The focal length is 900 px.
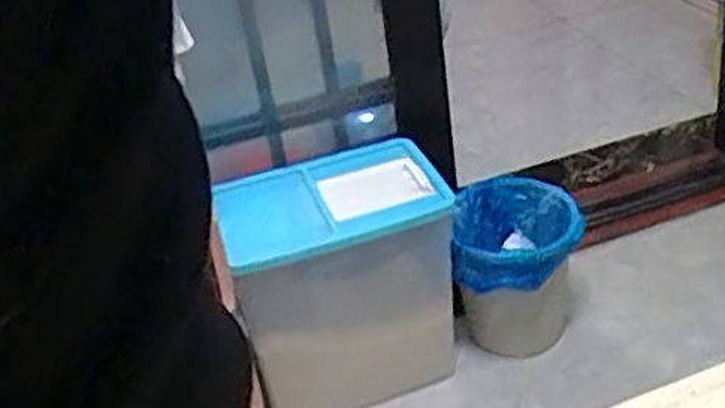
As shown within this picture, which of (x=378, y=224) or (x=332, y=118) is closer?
(x=378, y=224)

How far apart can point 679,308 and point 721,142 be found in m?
0.662

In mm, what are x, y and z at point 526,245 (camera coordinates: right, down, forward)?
(308, 78, 1666)

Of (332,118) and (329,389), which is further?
(332,118)

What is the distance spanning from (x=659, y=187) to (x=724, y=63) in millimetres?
514

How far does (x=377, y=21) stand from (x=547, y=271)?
1.865 feet

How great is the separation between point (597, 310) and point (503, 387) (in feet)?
0.845

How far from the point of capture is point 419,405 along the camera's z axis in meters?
1.706

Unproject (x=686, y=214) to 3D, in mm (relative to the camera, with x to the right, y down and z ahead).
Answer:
(747, 25, 2023)

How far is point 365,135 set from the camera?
180.5cm

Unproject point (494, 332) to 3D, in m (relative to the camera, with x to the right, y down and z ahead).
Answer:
(0.250, 0.242, 1.705)

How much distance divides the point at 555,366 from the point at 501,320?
134 mm

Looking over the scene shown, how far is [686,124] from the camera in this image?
2.357m

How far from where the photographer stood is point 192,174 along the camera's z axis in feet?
0.797

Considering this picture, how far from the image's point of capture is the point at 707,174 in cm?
210.6

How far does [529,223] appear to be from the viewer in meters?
1.729

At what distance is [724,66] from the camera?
94.91 inches

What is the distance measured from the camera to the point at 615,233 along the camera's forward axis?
2.006 meters

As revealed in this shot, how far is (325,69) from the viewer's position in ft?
5.766

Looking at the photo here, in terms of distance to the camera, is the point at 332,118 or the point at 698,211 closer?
the point at 332,118

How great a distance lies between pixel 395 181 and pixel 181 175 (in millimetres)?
1347

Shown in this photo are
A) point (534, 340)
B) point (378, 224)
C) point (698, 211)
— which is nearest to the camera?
point (378, 224)

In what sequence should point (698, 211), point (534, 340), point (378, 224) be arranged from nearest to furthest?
point (378, 224) < point (534, 340) < point (698, 211)
